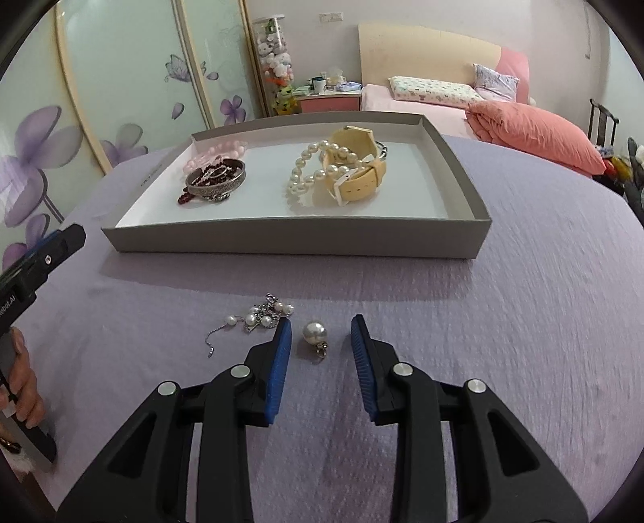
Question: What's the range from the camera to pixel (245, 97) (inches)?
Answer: 62.8

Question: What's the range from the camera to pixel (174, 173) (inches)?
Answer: 10.9

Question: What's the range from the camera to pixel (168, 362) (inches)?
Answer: 4.9

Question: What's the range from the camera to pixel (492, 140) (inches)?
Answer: 33.4

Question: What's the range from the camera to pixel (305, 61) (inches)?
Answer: 61.5

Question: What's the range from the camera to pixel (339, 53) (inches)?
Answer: 58.1

